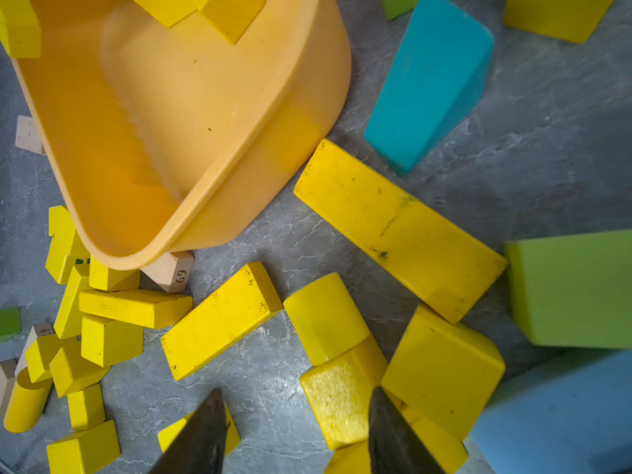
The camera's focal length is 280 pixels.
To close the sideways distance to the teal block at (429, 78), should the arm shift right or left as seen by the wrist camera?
right

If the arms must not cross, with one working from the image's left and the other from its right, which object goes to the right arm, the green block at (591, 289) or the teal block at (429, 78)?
the green block

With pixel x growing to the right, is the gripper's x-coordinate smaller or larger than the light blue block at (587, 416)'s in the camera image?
smaller

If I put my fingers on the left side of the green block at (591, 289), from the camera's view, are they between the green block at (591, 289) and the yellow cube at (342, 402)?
yes

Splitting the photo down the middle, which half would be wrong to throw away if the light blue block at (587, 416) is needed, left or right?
right

